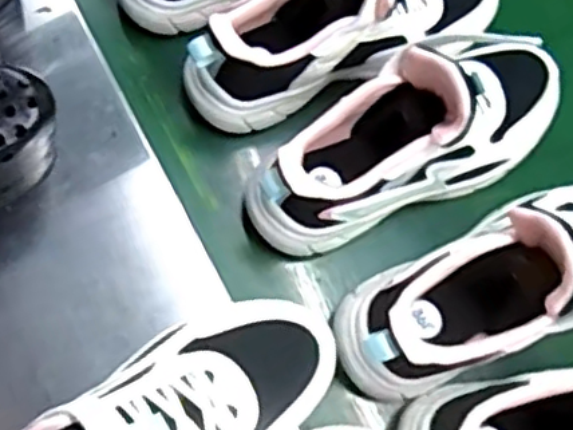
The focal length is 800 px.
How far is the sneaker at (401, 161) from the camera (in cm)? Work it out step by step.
Edge pixels: (243, 200), (559, 70)
Physical size across the line of sight ≈ 25.1 cm
Apparent size = √((559 − 243)² + (200 − 70)²) = 342 px
Depth = focal length × physical size ÷ apparent size = 800 × 25.1 ÷ 342 = 58.7 cm
